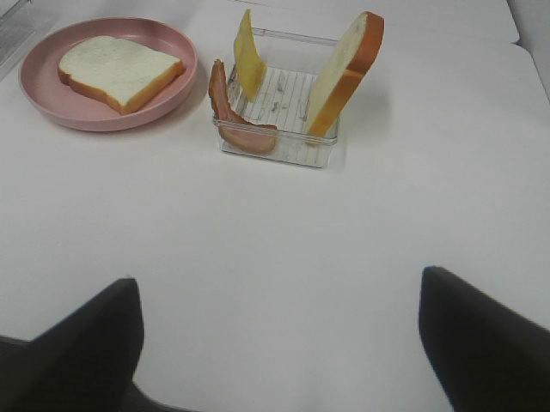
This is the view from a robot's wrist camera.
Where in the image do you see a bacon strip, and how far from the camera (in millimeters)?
(228, 112), 464 mm
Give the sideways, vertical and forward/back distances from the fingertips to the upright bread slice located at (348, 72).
79 mm to the right, 30 mm up and 332 mm forward.
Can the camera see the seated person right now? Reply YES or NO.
NO
